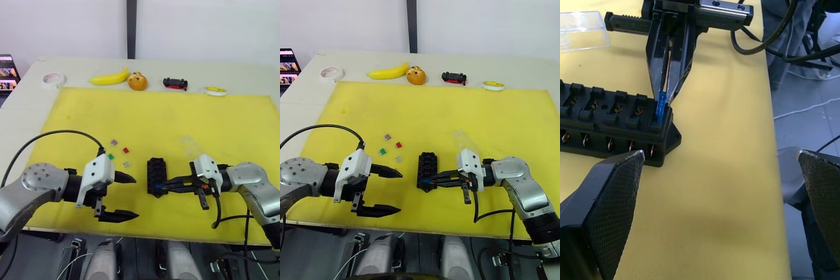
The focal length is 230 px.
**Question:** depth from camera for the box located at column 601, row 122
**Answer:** 15.3cm

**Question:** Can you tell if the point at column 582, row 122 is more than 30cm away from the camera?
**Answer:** no

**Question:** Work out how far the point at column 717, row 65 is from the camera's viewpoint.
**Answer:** 27.0cm

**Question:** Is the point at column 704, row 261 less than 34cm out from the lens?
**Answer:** yes

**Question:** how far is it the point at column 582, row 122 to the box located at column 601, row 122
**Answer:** 1.3cm

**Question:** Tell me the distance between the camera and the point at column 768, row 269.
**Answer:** 14.4cm

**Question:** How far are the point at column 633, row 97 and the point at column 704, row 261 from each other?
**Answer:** 11.9cm

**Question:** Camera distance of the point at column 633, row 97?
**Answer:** 16.4cm

